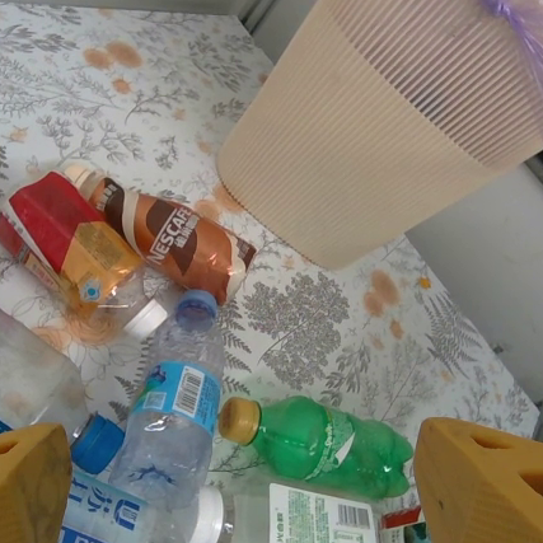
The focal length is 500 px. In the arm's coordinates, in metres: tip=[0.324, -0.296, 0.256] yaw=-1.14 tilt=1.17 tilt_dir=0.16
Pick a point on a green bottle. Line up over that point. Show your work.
Green bottle: at (333, 443)
Spot straight below the gripper: below the picture
Error right in the picture ~ 0.197 m
Error up in the picture ~ 0.081 m
Picture right, in the arm's axes = (cos(yaw), sin(yaw)) = (cos(-1.14), sin(-1.14)) = (0.418, -0.909)
Picture up, in the arm's axes = (-sin(yaw), cos(yaw)) = (0.909, 0.418)
Move = error right * picture right + error up * picture up = 0.197 * (0.418, -0.909) + 0.081 * (0.909, 0.418) = (0.156, -0.145) m
Target = tip + move = (0.324, -0.296) + (0.156, -0.145) = (0.480, -0.441) m
Distance to move = sqrt(0.156**2 + (-0.145)**2) = 0.213 m
Lined up before moving (within 0.02 m)? 0.213 >= 0.02, so no
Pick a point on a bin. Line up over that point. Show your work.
Bin: at (403, 121)
Spot straight below the gripper: below the picture
Error right in the picture ~ 0.185 m
Error up in the picture ~ 0.284 m
Picture right, in the arm's axes = (cos(yaw), sin(yaw)) = (cos(-1.14), sin(-1.14)) = (0.418, -0.909)
Picture up, in the arm's axes = (-sin(yaw), cos(yaw)) = (0.909, 0.418)
Move = error right * picture right + error up * picture up = 0.185 * (0.418, -0.909) + 0.284 * (0.909, 0.418) = (0.335, -0.049) m
Target = tip + move = (0.324, -0.296) + (0.335, -0.049) = (0.659, -0.345) m
Distance to move = sqrt(0.335**2 + (-0.049)**2) = 0.339 m
Lined up before moving (within 0.02 m)? 0.339 >= 0.02, so no
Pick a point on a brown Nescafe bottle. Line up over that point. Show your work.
Brown Nescafe bottle: at (181, 244)
Spot straight below the gripper: below the picture
Error right in the picture ~ 0.070 m
Error up in the picture ~ 0.212 m
Picture right, in the arm's axes = (cos(yaw), sin(yaw)) = (cos(-1.14), sin(-1.14)) = (0.418, -0.909)
Picture up, in the arm's axes = (-sin(yaw), cos(yaw)) = (0.909, 0.418)
Move = error right * picture right + error up * picture up = 0.070 * (0.418, -0.909) + 0.212 * (0.909, 0.418) = (0.222, 0.025) m
Target = tip + move = (0.324, -0.296) + (0.222, 0.025) = (0.546, -0.271) m
Distance to move = sqrt(0.222**2 + 0.025**2) = 0.223 m
Lined up before moving (within 0.02 m)? 0.223 >= 0.02, so no
